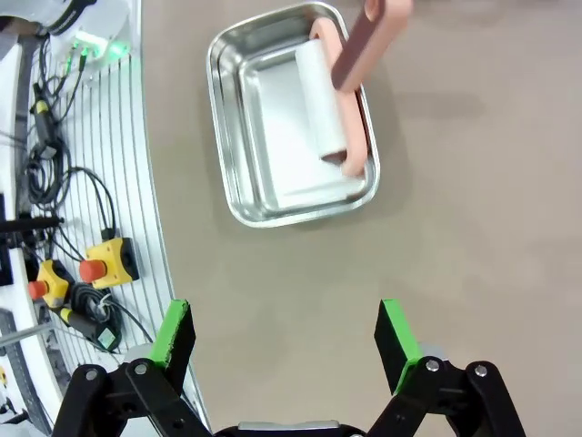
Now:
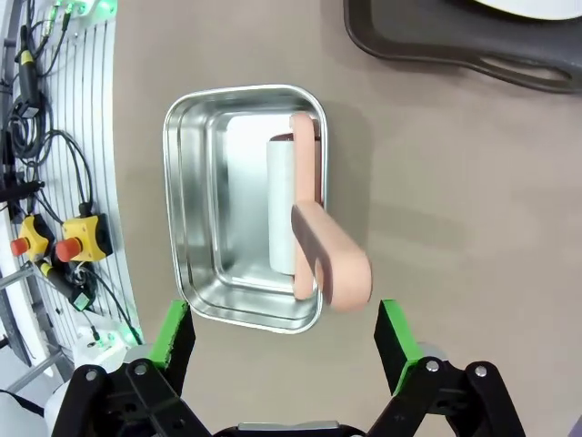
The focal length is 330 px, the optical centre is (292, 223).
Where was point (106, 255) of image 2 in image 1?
[133, 279]
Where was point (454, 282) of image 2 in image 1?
[489, 150]
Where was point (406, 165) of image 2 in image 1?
[412, 61]
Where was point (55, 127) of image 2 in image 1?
[73, 166]
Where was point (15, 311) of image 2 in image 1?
[34, 376]
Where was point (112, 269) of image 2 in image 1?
[139, 299]
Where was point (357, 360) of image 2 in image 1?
[427, 267]
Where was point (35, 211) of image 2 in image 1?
[54, 257]
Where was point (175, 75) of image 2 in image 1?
[204, 48]
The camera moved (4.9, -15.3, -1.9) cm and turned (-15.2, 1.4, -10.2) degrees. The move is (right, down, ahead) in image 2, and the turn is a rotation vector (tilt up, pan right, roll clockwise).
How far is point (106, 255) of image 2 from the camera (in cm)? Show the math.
In image 1: (133, 279)
Lens distortion: too large to triangulate
Estimated depth ≈ 54.5 cm
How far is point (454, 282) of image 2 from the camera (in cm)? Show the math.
In image 1: (489, 150)
Lens distortion: too large to triangulate
Estimated depth ≈ 26.2 cm
